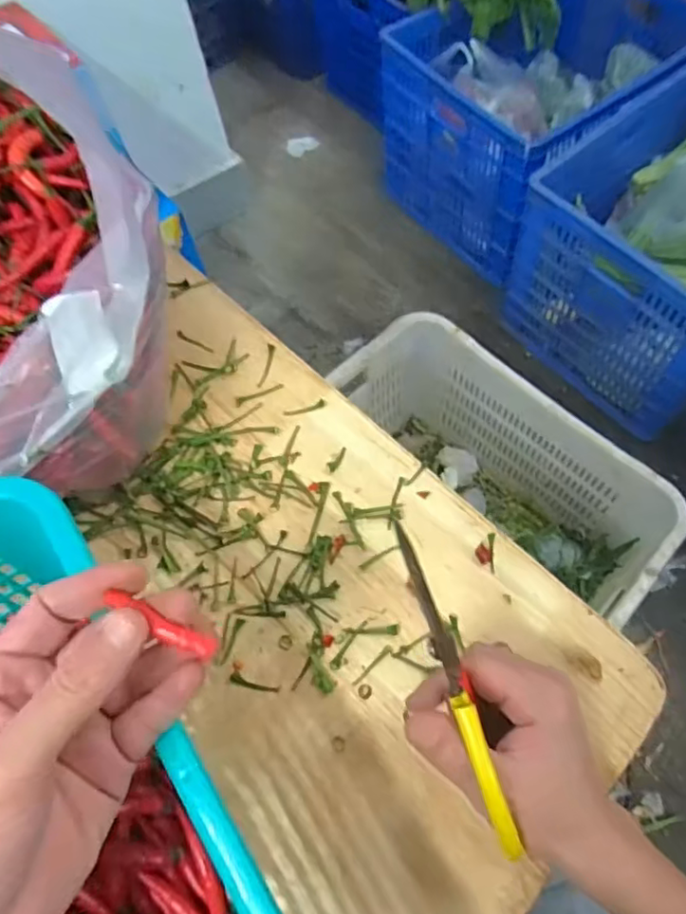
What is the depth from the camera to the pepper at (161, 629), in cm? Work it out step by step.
Opposite edges: (104, 595), (214, 656)
Physical size across the line of sight ≈ 5.1 cm
Size in pixels = sqrt((214 - 104)^2 + (656 - 595)^2) = 126 px
Focal length ≈ 610 px
Depth = focal length * physical size / size in pixels = 610 * 5.1 / 126 = 24.7 cm
